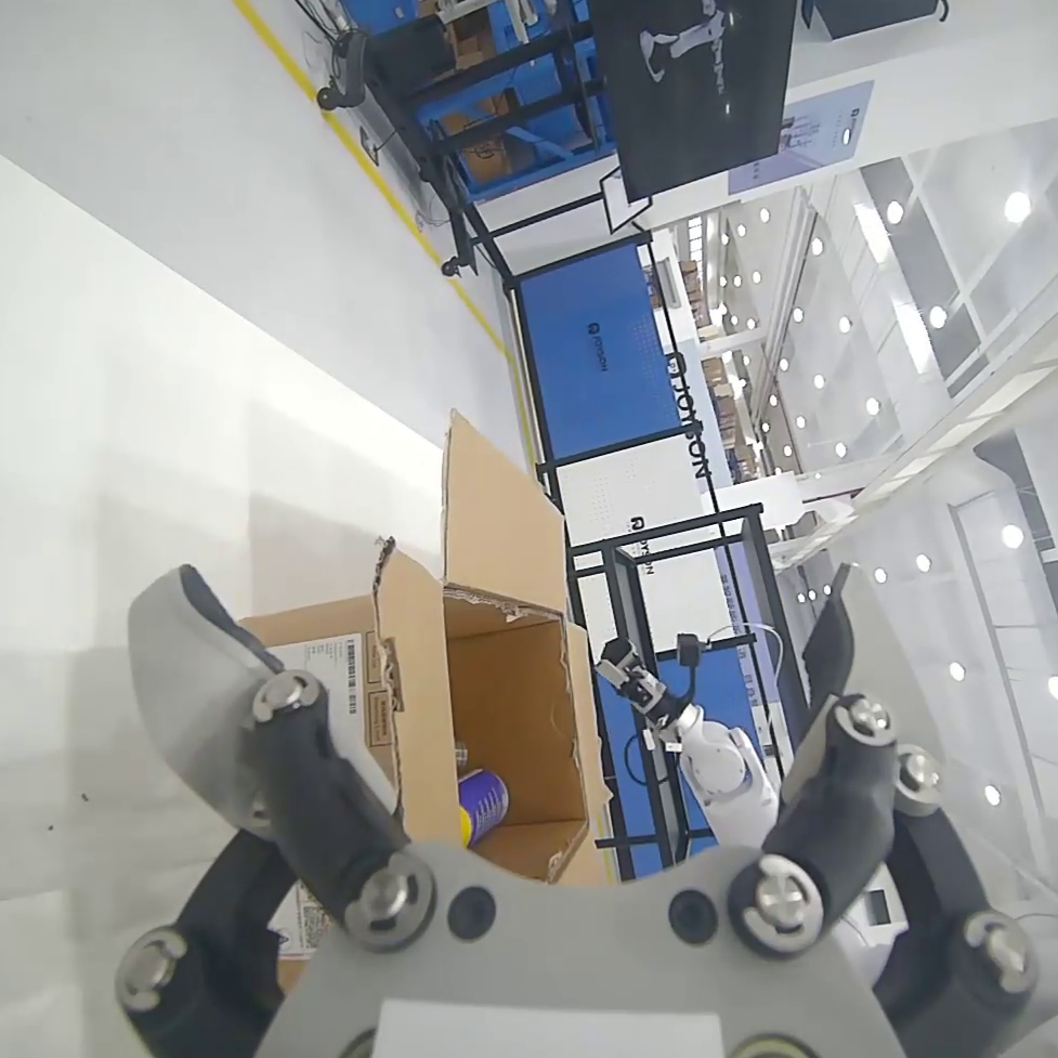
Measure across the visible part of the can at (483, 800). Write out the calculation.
Real size ≈ 6.0 cm
Endpoints: (481, 769), (486, 832)
Size in pixels = √((486 - 481)² + (832 - 769)²) = 63 px
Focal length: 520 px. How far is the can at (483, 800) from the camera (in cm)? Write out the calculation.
Distance from the camera = focal length · real size / size in pixels = 520 · 6.0 / 63 = 49.5 cm
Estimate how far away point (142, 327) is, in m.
0.330
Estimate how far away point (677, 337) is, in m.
3.608
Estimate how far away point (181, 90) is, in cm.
117.2
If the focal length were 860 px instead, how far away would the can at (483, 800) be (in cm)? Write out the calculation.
Distance from the camera = focal length · real size / size in pixels = 860 · 6.0 / 63 = 81.9 cm
